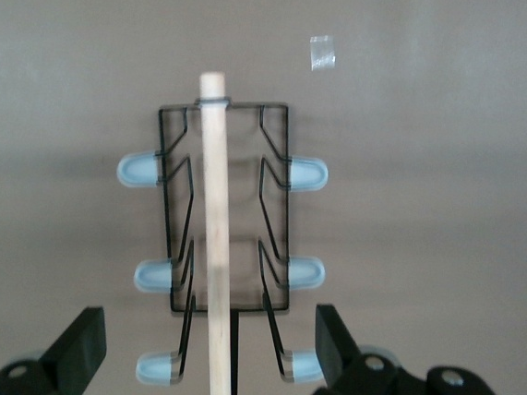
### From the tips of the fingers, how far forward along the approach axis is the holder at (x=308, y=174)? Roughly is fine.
3 in.

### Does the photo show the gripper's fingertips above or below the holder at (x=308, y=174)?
Below.

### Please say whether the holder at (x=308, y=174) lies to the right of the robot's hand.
Yes.

